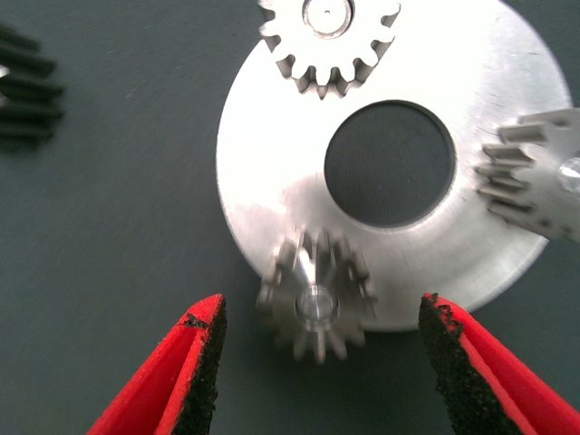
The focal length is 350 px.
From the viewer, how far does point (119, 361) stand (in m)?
0.170

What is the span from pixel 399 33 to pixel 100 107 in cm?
12.5

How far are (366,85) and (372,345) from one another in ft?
0.375

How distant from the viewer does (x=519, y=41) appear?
0.126 meters

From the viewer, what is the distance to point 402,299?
0.477 ft

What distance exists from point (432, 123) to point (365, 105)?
0.028 meters

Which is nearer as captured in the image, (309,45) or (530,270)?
(309,45)

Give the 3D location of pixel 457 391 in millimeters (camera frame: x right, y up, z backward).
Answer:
(35, -39, -74)

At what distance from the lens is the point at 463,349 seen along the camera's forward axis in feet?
0.235

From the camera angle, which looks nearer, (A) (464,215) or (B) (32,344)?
(A) (464,215)

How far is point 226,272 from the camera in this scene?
15.5cm

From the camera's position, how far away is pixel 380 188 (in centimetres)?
14.3

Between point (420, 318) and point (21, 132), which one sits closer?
point (420, 318)

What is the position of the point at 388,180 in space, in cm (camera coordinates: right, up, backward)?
(3.8, 1.3, -14.2)

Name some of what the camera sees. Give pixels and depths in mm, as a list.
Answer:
- smaller gear (315, 306): 115 mm

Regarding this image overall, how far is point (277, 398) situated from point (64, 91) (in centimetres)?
17.1

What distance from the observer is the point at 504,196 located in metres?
0.118

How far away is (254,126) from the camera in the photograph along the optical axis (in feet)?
0.450
